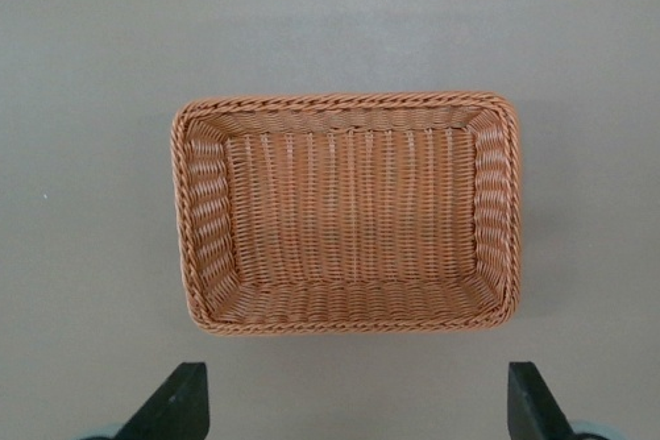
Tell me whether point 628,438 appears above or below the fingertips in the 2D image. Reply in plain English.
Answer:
In the 2D image, point 628,438 is below the fingertips.
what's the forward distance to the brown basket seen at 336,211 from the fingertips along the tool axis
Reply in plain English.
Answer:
Roughly 39.9 centimetres ahead of the tips.
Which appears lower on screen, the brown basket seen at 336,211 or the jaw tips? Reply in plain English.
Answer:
The jaw tips are lower in the picture.
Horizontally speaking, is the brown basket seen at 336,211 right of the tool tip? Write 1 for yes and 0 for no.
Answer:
0
